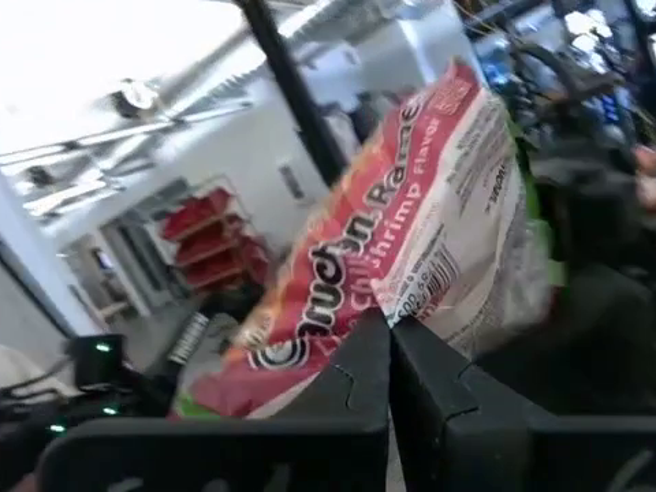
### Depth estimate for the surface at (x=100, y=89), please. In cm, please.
384.5

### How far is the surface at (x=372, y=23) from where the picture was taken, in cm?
413.1

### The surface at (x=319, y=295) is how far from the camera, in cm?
11.1

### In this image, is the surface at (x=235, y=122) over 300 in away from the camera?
No

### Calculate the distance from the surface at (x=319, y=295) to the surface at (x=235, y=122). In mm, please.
4473

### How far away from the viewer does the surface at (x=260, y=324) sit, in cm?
11.6

